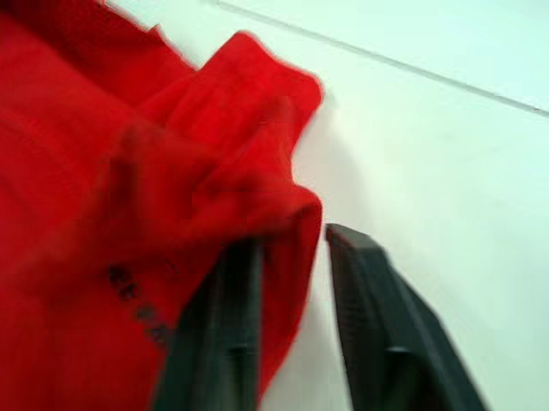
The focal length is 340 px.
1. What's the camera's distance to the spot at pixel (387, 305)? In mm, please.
roughly 64 millimeters
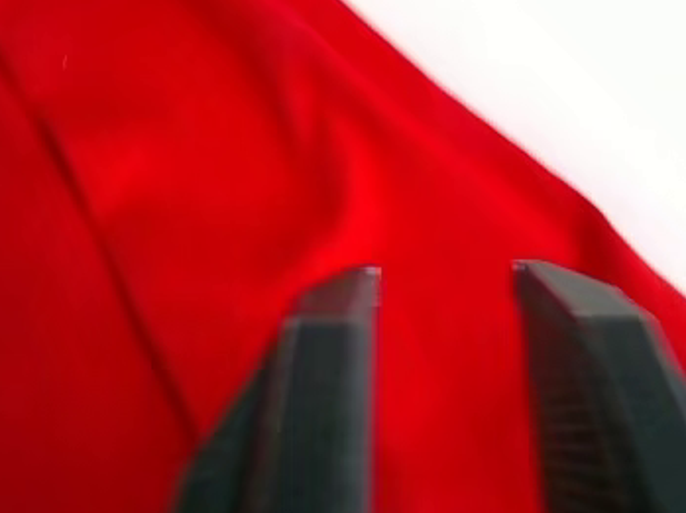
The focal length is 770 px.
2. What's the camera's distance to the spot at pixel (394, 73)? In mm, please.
roughly 177 millimeters
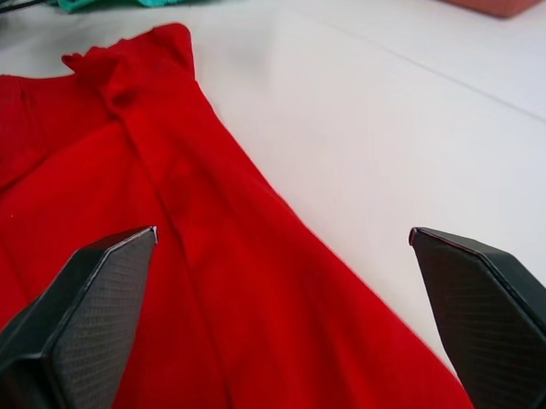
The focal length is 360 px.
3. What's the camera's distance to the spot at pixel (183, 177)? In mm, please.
roughly 227 millimeters
